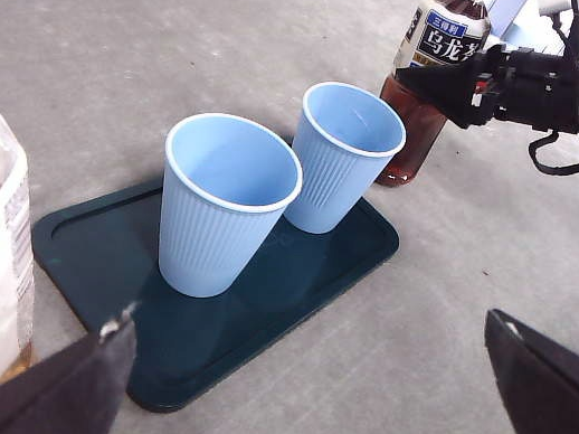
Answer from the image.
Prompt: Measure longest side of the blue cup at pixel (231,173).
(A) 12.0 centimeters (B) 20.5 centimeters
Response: (A) 12.0 centimeters

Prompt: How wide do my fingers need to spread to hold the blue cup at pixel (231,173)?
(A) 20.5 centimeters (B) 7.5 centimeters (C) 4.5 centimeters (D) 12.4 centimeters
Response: (B) 7.5 centimeters

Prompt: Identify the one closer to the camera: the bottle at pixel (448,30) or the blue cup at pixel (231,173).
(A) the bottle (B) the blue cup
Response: (B) the blue cup

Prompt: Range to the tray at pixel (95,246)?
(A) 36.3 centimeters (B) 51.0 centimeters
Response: (A) 36.3 centimeters

